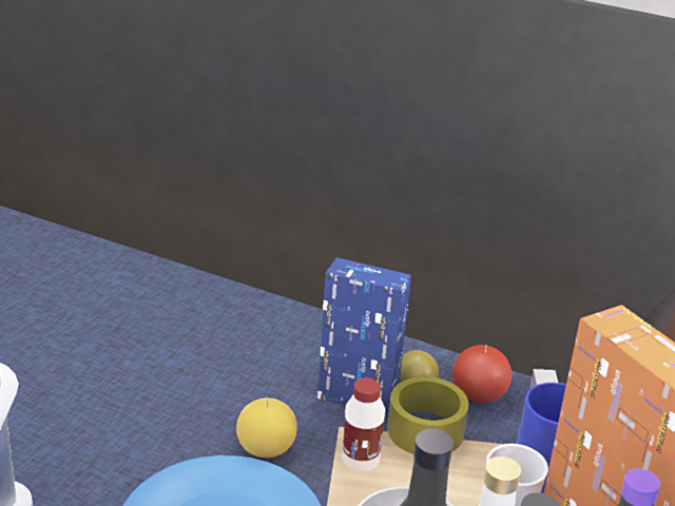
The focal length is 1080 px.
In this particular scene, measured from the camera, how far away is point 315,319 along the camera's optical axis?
1530mm

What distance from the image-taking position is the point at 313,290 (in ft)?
5.881

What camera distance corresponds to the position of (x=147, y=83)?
1.758 metres

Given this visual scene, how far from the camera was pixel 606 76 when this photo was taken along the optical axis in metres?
1.411

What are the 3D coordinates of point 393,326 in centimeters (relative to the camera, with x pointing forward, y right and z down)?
(128.5, 6.7, 8.7)

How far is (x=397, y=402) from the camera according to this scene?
51.25 inches

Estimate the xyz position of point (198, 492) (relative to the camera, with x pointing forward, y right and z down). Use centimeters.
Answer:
(121.1, -15.4, 26.7)

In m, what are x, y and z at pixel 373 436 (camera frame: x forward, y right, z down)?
(1.242, 0.042, 0.211)

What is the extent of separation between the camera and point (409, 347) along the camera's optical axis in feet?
4.875

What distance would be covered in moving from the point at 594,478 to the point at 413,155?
25.98 inches

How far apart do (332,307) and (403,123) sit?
389mm

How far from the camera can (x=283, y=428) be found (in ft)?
4.082

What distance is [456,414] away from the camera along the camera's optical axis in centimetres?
128.7

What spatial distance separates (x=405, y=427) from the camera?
128.3 cm

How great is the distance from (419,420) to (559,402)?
165 mm

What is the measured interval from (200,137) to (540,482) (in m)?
0.879

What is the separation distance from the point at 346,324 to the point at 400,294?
86mm
